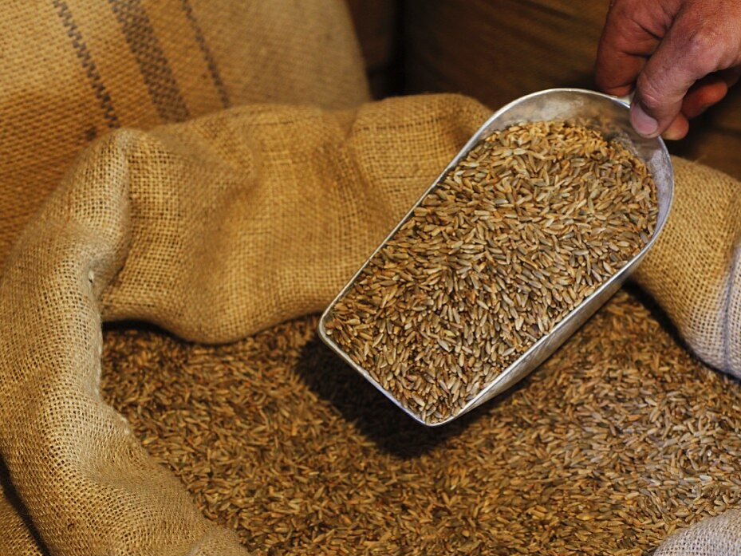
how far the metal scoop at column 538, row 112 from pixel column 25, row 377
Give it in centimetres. 30.9 centimetres
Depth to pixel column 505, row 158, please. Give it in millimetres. 758 millimetres
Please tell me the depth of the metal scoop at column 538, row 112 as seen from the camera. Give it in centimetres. 77.1 centimetres
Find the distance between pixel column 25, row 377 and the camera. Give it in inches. 27.3 inches
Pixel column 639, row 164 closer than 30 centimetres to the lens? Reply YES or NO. NO
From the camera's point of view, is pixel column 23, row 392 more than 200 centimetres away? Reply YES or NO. NO
